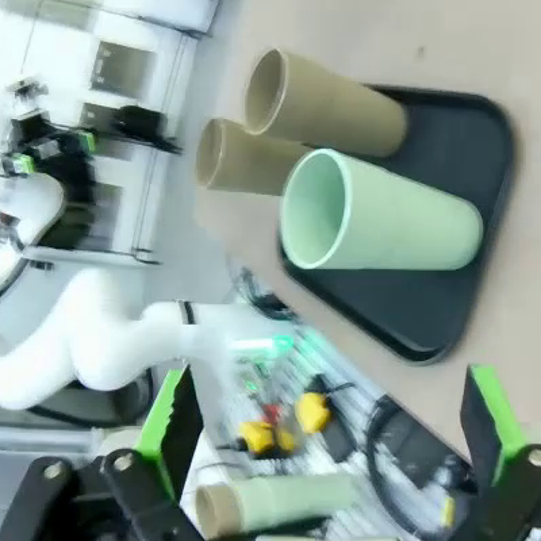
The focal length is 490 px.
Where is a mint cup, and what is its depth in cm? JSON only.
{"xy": [352, 214], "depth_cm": 31.9}
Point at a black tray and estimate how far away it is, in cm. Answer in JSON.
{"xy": [457, 149], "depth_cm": 44.8}
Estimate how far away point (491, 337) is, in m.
0.397
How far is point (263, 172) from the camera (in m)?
0.553
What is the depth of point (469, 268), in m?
0.423
